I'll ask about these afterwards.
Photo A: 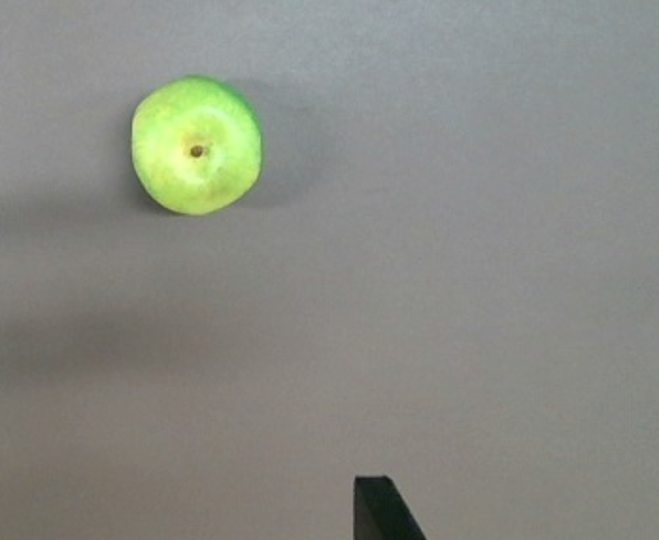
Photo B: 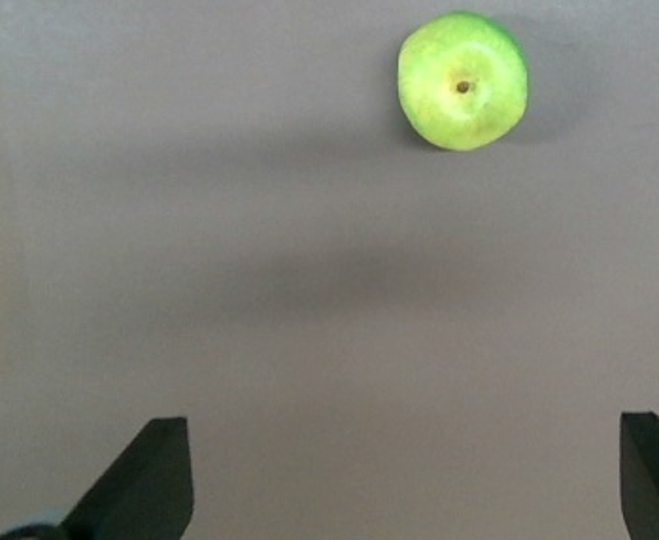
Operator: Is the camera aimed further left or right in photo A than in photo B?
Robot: right
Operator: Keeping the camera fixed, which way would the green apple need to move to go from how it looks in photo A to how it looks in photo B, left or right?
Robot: right
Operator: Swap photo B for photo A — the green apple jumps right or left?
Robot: left
